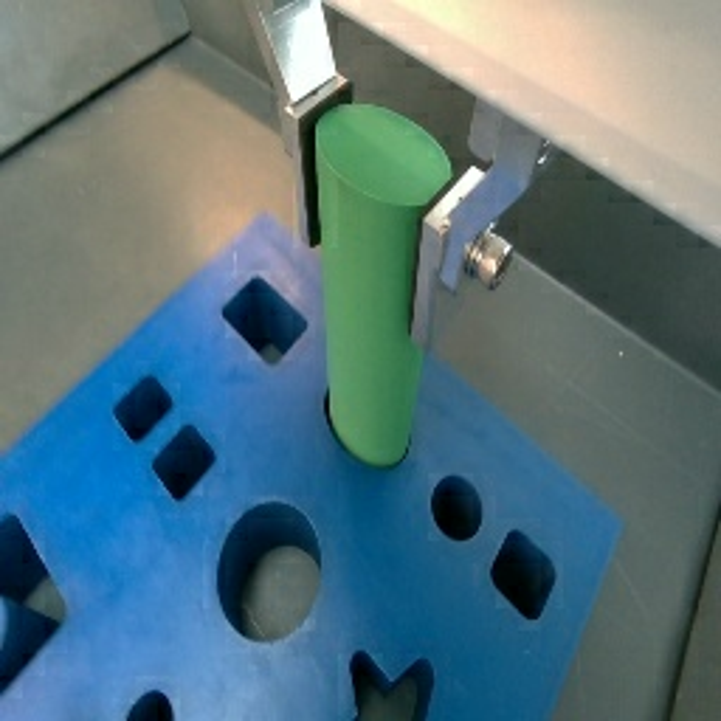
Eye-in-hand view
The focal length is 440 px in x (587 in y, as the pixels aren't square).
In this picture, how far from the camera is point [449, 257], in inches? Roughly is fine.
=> 4
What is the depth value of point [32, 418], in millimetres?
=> 270
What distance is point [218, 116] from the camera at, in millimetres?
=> 404
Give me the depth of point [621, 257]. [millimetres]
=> 289
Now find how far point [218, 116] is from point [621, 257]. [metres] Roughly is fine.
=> 0.34
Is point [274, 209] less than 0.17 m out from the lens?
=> No
